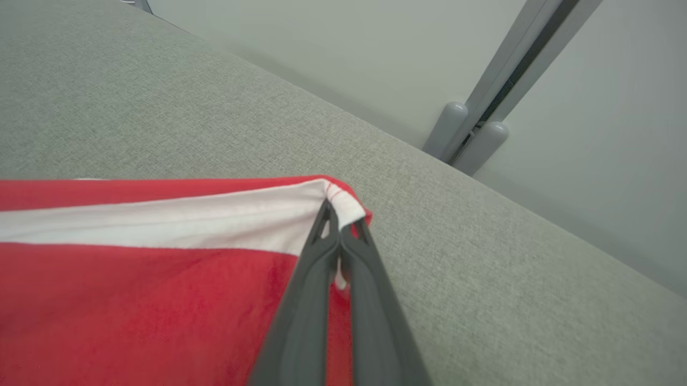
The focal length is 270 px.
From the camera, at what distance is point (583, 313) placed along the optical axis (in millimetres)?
157

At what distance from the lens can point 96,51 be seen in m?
0.239

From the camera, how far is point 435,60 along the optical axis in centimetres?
40.5

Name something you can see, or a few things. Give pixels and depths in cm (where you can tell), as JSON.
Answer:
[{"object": "garment", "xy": [134, 290]}, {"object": "metal rail", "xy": [499, 85], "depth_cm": 38.4}]

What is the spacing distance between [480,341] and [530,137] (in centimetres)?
38.4

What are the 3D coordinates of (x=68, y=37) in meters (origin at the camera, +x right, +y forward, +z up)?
(-0.276, 0.248, 0.152)

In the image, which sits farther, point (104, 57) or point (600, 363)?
point (104, 57)

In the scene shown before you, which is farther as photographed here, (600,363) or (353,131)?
(353,131)

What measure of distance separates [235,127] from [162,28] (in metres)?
0.187

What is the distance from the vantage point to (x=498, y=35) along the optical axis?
338mm

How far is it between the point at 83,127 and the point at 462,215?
28.2 centimetres

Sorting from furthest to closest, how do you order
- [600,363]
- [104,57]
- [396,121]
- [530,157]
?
[396,121] → [530,157] → [104,57] → [600,363]

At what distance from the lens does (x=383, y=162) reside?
208 millimetres

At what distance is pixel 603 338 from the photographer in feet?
0.491

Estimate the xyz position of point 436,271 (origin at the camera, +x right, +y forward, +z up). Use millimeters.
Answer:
(57, 158, -50)

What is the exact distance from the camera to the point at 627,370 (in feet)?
0.460

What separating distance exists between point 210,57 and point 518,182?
51.5 cm

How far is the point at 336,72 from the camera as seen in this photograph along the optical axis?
0.528 metres
